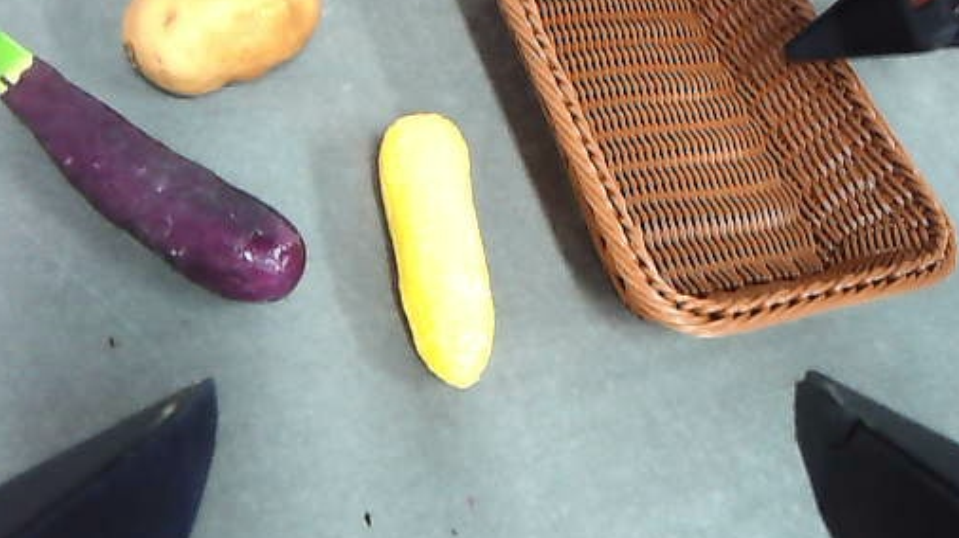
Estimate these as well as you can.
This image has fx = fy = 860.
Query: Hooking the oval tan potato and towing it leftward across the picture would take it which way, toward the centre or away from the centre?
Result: Away from the centre
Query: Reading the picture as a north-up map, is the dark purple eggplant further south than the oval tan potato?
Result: Yes
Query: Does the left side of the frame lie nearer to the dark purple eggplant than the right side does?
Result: Yes
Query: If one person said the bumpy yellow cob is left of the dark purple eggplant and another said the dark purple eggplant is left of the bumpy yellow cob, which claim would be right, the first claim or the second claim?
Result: The second claim
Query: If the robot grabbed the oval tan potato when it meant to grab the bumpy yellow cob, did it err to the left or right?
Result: Left
